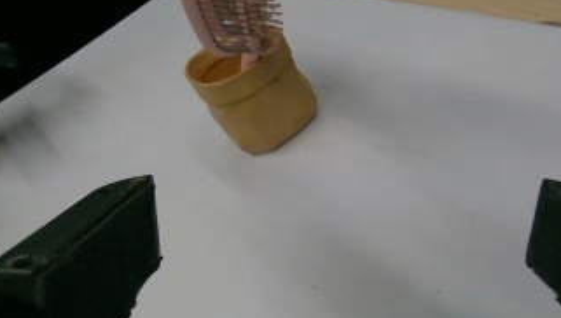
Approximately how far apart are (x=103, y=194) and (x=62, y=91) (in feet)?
1.683

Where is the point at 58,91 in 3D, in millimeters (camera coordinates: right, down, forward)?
(-294, -90, 522)

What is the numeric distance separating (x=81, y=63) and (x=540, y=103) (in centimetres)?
56.4

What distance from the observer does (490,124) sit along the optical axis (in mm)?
256

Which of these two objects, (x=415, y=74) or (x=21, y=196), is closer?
(x=415, y=74)

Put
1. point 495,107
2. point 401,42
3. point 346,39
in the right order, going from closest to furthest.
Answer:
point 495,107, point 401,42, point 346,39

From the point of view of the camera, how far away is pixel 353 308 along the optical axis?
211 millimetres

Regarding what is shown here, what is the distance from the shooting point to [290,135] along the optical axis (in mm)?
307

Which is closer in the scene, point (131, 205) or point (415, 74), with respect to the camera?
point (131, 205)

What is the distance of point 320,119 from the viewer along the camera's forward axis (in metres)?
0.318

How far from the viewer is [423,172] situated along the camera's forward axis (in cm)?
25.0

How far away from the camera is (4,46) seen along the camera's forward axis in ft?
1.385

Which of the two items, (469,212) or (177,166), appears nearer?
(469,212)

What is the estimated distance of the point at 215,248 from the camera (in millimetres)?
270

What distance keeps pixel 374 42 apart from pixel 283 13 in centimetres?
14.3

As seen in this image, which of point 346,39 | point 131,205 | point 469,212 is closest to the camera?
point 131,205

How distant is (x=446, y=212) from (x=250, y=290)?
131 millimetres

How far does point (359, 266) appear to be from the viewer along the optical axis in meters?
0.225

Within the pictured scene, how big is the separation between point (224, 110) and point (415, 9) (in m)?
0.230

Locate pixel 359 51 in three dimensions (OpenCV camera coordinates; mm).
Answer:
(76, -103, 359)

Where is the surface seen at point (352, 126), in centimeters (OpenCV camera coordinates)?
(5.7, -2.6, 30.0)

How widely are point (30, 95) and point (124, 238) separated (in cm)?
57.4

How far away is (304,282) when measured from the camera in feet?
0.759
